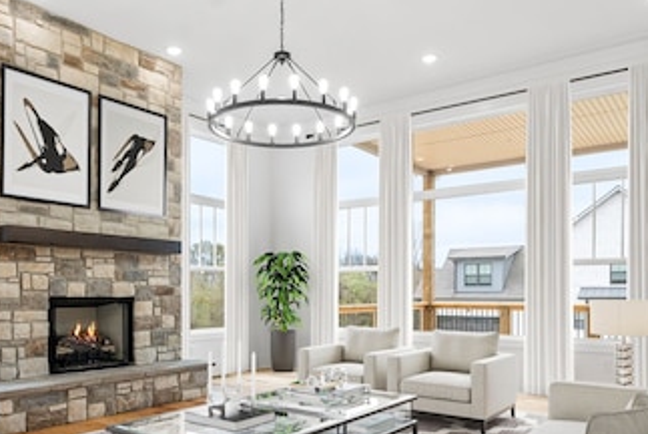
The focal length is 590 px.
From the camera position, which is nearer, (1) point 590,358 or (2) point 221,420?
(2) point 221,420

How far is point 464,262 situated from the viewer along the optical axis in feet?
23.3

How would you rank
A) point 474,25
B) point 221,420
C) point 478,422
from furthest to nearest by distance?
point 474,25 > point 478,422 > point 221,420

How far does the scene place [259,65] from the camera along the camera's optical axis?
249 inches

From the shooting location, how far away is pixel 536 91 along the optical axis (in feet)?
20.5

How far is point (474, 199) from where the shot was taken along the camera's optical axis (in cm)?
700

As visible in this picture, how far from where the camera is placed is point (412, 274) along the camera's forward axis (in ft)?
22.8

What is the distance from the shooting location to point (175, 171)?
20.0 feet

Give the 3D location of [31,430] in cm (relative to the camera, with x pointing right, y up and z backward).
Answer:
(-222, -162, -422)

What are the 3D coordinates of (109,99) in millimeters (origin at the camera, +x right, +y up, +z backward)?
(-1983, 1056, -5498)

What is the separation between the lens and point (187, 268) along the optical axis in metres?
6.67

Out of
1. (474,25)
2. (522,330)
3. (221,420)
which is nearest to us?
(221,420)

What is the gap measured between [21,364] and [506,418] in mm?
3992

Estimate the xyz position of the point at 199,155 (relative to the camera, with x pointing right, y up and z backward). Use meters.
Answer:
(-1.59, 0.74, -7.54)

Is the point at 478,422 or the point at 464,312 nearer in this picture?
the point at 478,422

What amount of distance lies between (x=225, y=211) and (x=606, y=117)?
438cm

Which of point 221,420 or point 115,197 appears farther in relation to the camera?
point 115,197

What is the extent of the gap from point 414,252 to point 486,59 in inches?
92.2

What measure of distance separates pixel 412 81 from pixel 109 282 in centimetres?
385

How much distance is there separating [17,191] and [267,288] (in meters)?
3.47

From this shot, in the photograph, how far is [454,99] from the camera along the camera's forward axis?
6833 millimetres

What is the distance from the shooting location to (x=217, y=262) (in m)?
7.51

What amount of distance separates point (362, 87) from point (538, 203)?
2326mm
